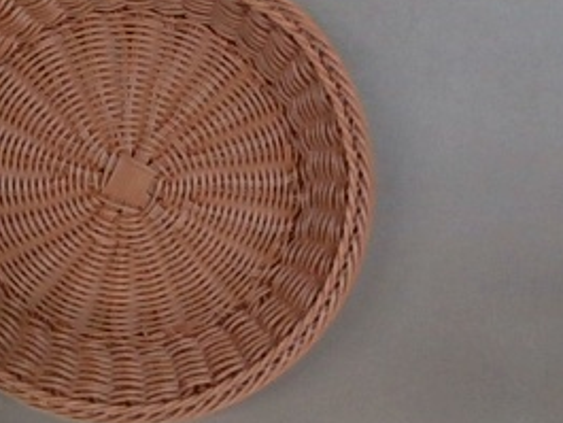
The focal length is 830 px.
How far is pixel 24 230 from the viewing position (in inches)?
20.52

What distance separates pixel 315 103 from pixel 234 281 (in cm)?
13.1

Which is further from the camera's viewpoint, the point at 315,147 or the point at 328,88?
the point at 315,147

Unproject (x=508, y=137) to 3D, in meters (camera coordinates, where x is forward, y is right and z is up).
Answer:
(0.574, 0.151, 0.050)

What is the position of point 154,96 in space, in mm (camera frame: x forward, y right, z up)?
(517, -82, 73)

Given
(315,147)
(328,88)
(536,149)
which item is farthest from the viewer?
(536,149)

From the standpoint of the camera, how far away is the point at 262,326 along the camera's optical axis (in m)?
0.536

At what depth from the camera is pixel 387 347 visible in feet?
1.924

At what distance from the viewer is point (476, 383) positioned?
1.971ft

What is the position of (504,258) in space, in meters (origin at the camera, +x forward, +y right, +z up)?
(0.588, 0.151, -0.031)

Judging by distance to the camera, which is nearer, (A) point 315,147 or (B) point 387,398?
(A) point 315,147

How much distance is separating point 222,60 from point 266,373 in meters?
0.198

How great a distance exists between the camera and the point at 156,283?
1.780 feet

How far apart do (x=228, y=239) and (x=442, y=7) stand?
0.207 metres

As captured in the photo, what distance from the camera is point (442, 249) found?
0.581 metres

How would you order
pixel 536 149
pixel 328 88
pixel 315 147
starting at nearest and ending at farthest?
pixel 328 88, pixel 315 147, pixel 536 149

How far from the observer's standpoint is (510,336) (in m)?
0.599

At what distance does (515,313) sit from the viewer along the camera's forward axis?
596 millimetres

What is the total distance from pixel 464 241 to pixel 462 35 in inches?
5.46

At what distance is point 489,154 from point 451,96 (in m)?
0.048

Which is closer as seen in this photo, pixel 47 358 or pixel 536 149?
pixel 47 358

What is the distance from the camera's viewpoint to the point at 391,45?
21.70 inches
